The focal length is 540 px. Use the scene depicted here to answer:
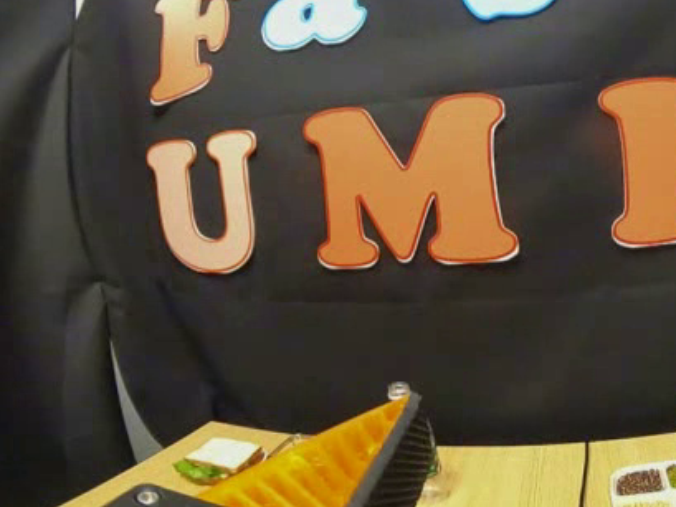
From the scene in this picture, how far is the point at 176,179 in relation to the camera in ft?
3.445

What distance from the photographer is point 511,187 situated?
31.89 inches

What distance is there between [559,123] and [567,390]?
0.520 m

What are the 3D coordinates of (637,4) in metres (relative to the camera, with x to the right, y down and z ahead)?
(0.464, -0.465, 0.670)

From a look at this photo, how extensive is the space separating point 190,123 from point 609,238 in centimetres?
83.2

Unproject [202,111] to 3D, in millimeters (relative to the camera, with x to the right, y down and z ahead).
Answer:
(-289, -301, 1021)

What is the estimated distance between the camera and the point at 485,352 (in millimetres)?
876

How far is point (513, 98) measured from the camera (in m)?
0.786

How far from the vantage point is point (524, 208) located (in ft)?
2.645

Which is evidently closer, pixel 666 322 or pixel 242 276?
pixel 666 322

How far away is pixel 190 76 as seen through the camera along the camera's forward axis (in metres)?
1.022

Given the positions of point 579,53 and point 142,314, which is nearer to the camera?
point 579,53

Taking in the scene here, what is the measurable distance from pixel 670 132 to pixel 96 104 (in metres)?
1.176

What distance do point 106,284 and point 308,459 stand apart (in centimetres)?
106.0

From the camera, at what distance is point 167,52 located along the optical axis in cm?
104.7

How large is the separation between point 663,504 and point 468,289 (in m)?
0.496

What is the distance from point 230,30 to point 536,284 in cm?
80.3

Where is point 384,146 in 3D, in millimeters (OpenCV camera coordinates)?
(76, -206, 887)

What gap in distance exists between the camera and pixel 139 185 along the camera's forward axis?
111.8 cm

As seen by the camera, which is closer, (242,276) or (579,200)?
(579,200)

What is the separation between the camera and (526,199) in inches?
31.60
